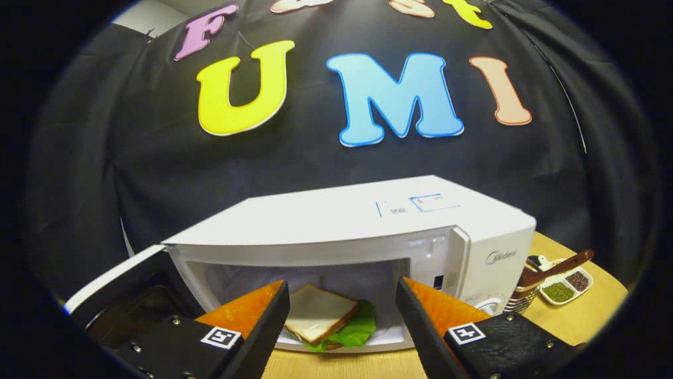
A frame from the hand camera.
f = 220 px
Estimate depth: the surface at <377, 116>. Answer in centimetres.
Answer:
48.6
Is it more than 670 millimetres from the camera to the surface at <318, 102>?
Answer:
No
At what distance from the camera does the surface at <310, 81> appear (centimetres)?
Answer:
47.5
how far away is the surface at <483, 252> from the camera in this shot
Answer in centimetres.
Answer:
12.7
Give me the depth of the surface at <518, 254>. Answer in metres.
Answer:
0.126
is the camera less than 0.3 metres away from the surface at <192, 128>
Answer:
No
